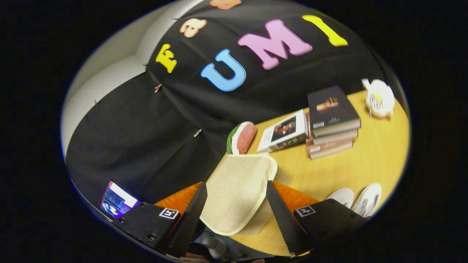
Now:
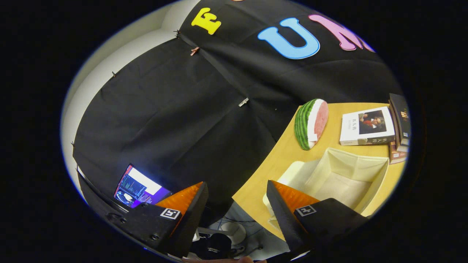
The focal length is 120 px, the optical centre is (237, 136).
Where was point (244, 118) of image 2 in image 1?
[198, 146]
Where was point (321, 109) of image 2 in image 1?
[244, 130]
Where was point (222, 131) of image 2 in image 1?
[181, 157]
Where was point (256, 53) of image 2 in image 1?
[202, 89]
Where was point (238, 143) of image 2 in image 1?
[195, 167]
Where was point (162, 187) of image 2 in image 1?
[138, 201]
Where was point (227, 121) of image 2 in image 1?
[185, 148]
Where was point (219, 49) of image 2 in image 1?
[176, 86]
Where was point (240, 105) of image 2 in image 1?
[194, 135]
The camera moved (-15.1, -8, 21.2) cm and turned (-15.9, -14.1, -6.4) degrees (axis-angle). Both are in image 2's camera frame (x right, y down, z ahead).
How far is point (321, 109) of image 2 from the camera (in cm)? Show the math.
Same point in image 1: (244, 130)
Lens distortion: too large to triangulate
Estimated depth: about 44.3 cm
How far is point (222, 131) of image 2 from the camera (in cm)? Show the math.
Same point in image 1: (181, 157)
Lens distortion: too large to triangulate
Estimated depth: about 95.9 cm
